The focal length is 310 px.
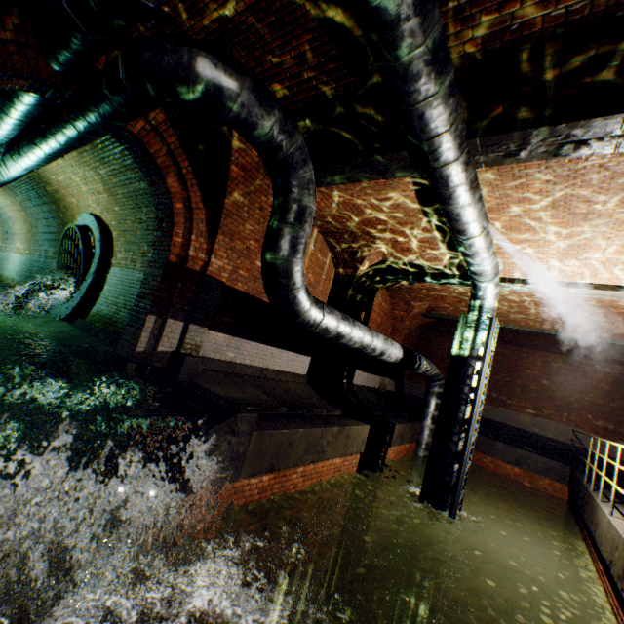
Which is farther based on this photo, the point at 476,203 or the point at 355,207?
the point at 355,207

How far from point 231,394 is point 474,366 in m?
5.55

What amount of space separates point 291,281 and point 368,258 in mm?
5074

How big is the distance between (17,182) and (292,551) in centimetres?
1603

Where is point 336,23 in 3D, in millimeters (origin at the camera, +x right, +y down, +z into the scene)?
(260, -3017, 3268)

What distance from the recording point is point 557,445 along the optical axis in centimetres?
1362

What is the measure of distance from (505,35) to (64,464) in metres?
6.00

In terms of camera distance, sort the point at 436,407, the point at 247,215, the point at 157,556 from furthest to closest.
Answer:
the point at 436,407 → the point at 247,215 → the point at 157,556

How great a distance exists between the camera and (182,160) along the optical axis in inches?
216

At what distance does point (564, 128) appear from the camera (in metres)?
3.21

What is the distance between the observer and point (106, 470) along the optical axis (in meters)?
3.45

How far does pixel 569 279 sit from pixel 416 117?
19.4ft

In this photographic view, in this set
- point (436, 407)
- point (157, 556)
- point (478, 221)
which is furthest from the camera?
point (436, 407)

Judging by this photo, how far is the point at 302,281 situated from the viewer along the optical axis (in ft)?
15.0

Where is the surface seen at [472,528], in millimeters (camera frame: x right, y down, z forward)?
(6570, 8887, 12781)

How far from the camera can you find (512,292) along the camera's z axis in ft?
30.8

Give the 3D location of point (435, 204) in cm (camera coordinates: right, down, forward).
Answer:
(236, -206, 597)

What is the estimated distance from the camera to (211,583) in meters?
4.59

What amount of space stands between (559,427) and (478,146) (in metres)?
15.2

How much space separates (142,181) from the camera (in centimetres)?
722

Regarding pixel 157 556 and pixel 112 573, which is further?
pixel 157 556

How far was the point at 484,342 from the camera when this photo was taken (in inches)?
285

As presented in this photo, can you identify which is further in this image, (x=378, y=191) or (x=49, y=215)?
(x=49, y=215)
